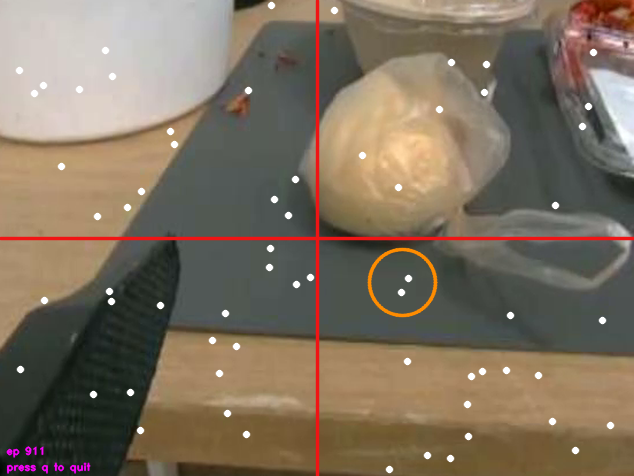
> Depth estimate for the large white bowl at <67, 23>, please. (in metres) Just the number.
0.330
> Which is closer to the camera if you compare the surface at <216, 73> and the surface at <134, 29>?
surface at <134, 29>
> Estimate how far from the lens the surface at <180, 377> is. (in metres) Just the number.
0.224
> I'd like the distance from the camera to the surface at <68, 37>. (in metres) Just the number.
0.335
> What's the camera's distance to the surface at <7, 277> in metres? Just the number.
0.278
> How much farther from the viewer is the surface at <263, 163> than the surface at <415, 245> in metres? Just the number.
0.073
